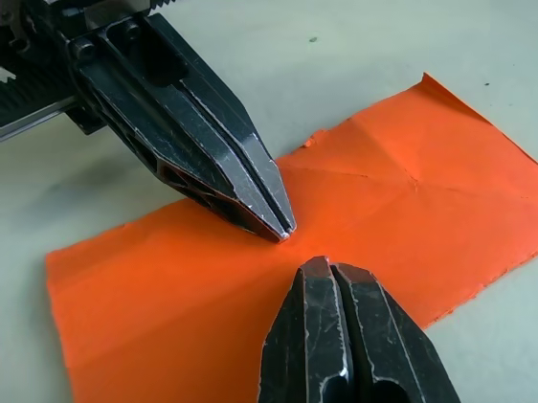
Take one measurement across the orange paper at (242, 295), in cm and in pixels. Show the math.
Actual size ≈ 15.4 cm
Edge pixels: (70, 377), (530, 159)
Size in the image = √((530 - 70)² + (377 - 159)²) = 509 px
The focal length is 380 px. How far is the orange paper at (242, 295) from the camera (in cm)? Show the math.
Distance = focal length × actual size / size in the image = 380 × 15.4 / 509 = 11.5 cm
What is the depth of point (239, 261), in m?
0.111
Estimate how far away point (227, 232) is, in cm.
11.9
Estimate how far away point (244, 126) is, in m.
0.110
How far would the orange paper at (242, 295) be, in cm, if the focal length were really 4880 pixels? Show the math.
Distance = focal length × actual size / size in the image = 4880 × 15.4 / 509 = 147.6 cm
